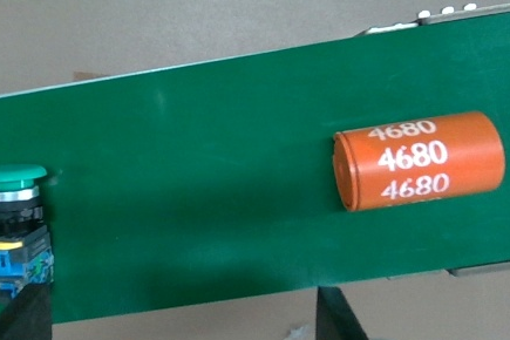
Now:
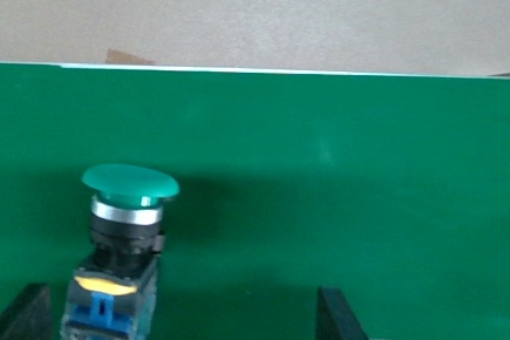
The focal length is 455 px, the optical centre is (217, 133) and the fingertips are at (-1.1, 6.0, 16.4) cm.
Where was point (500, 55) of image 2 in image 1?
[368, 19]
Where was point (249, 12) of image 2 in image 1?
[175, 23]
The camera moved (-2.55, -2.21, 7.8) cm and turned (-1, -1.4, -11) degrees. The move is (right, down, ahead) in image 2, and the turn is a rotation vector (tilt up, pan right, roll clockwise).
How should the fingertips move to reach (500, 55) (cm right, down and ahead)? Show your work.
Same point in image 1: (368, 19)
Lens distortion: small
With the camera's turn undone = (368, 19) rotated by (1, 1.4, 11) degrees = (401, 42)
Shift in x = 401 - 500 = -99 px
Pixels from centre = 401 - 217 = 184 px
Depth = (focal length · move right - pixels from centre · move ahead) / shift = (455 · (-2.55) - 184 · 7.8) / (-99) = (-1160.25 - 1435.2) / (-99) = -2595.45 / (-99) = 26.2 cm
Right of the camera = (x - centre x) · depth / focal length = (500 - 217) · 26.2 / 455 = 16.3 cm
Down from the camera = (y - centre y) · depth / focal length = (55 - 133) · 26.2 / 455 = -4.5 cm
From the fingertips = (right, down, depth) - fingertips = (16.3, -4.5, 26.2) - (-1.1, 6.0, 16.4) = (17.4, -10.5, 9.8) cm
Between the fingers? no
